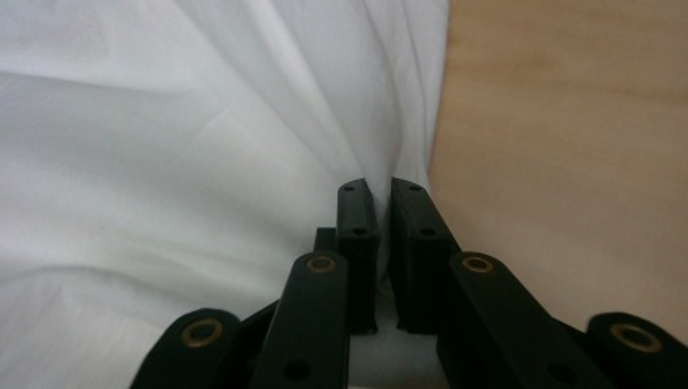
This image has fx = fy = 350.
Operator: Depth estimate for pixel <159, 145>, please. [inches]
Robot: 5.3
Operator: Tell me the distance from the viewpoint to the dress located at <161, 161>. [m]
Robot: 0.128
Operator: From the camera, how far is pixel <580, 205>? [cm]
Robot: 11.2
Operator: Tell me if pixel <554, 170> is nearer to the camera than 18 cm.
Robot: Yes.
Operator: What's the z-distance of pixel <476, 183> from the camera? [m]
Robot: 0.119
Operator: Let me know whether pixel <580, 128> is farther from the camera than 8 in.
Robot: No.
